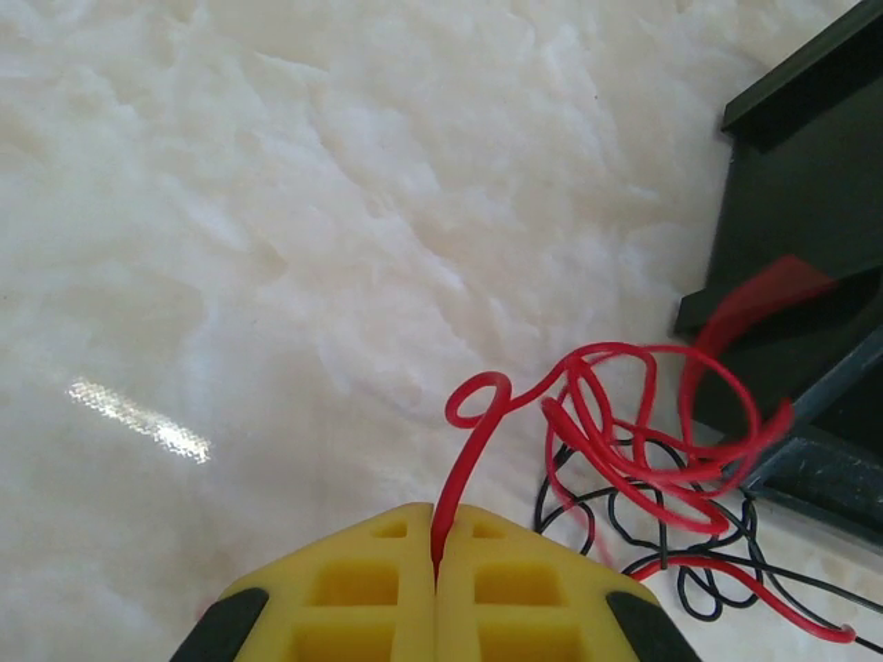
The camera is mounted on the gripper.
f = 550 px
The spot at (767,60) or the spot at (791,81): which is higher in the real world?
It's the spot at (791,81).
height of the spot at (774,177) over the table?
It's 26 millimetres up.
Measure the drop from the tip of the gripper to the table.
The tips are 60 millimetres up.
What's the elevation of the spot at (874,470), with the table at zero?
It's 43 millimetres up.
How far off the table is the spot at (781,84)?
Its height is 32 millimetres.
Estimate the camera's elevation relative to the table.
It's 155 millimetres up.
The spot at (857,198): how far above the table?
Its height is 60 millimetres.
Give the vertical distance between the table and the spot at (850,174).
It's 57 millimetres up.
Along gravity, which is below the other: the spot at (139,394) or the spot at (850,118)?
The spot at (139,394) is lower.
